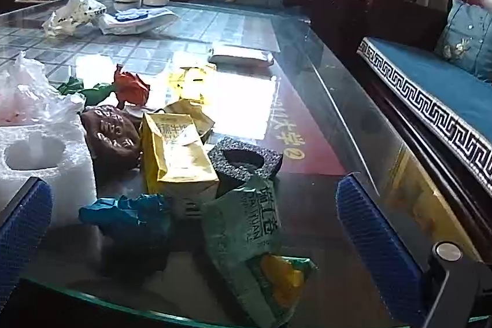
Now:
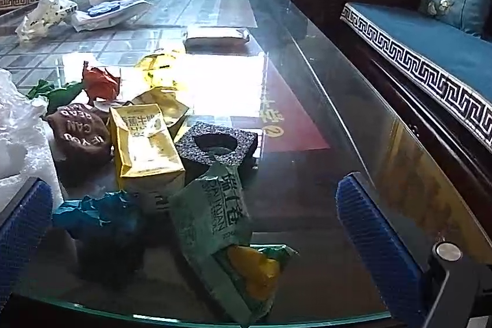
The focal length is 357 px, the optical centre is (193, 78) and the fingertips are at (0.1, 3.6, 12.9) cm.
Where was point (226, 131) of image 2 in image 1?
[253, 148]
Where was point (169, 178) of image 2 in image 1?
[202, 187]
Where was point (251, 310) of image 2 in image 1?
[275, 316]
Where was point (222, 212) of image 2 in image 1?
[258, 222]
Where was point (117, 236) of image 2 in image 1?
[150, 237]
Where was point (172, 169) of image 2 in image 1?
[207, 178]
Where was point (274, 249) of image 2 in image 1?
[299, 261]
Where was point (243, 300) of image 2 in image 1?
[268, 306]
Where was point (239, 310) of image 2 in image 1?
[263, 315]
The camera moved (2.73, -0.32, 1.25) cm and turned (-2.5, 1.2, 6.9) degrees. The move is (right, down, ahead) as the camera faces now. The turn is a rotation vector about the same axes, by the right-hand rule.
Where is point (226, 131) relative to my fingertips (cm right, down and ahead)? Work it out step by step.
Same point in image 1: (253, 148)
Lens distortion: small
Corrected for the turn = (253, 148) rotated by (2.5, -1.2, -6.9) degrees = (252, 125)
Shift in x = 252 - 226 = 26 px
Pixels from centre = 252 - 193 = 59 px
Depth = (focal length · move right - pixels from centre · move ahead) / shift = (357 · 2.73 - 59 · 1.25) / 26 = (974.61 - 73.75) / 26 = 900.86 / 26 = 34.6 cm
Right of the camera = (x - centre x) · depth / focal length = (226 - 193) · 34.6 / 357 = 3.2 cm
Down from the camera = (y - centre y) · depth / focal length = (131 - 78) · 34.6 / 357 = 5.1 cm
From the fingertips = (right, down, depth) - fingertips = (3.2, 5.1, 34.6) - (0.1, 3.6, 12.9) = (3.1, 1.5, 21.7) cm
Between the fingers? no
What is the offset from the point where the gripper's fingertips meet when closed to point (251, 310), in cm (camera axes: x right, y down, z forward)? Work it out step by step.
Same point in image 1: (275, 316)
Lens distortion: too large to triangulate
Depth by eye ≈ 16.3 cm
Right of the camera ≈ 3.2 cm
Down from the camera ≈ 12.7 cm
From the fingertips = (right, down, depth) - fingertips = (3.2, 12.7, 16.3) - (0.1, 3.6, 12.9) = (3.1, 9.1, 3.4) cm
Between the fingers? no
